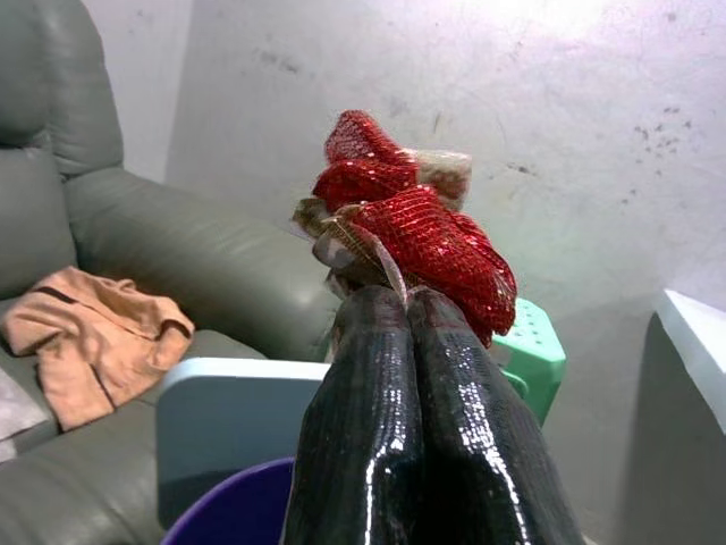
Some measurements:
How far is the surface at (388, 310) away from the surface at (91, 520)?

508 mm

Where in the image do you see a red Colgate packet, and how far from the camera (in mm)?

No red Colgate packet in this image

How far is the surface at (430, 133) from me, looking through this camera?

1066 mm

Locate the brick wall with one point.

Not in view

